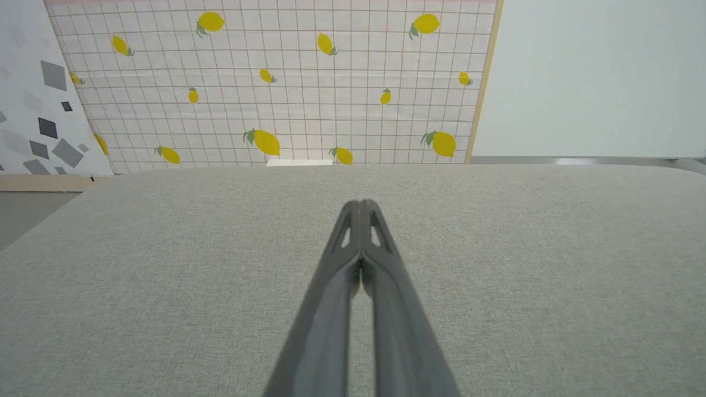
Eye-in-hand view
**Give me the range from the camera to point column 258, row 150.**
101.1 cm.

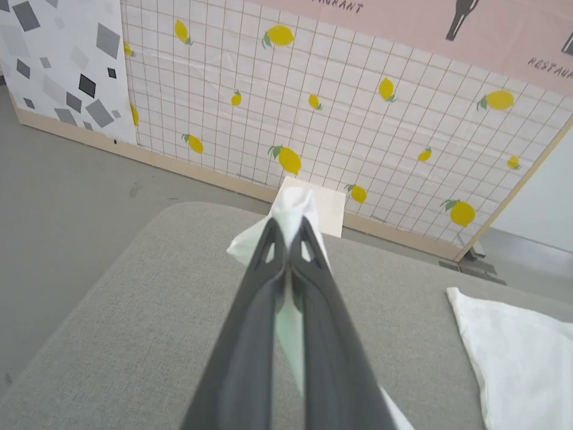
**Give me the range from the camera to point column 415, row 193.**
98.0 cm.

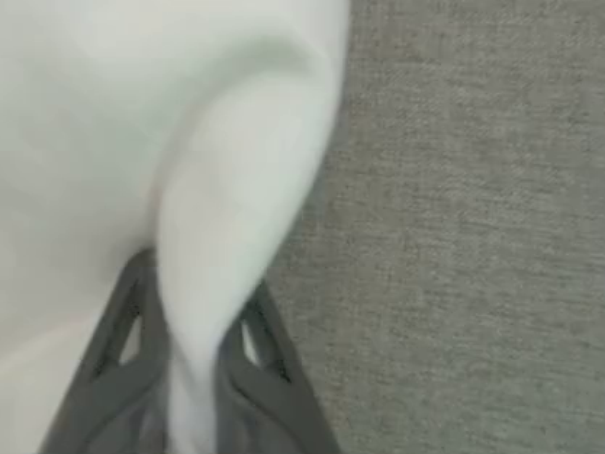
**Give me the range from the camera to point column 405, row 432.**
13.1 cm.

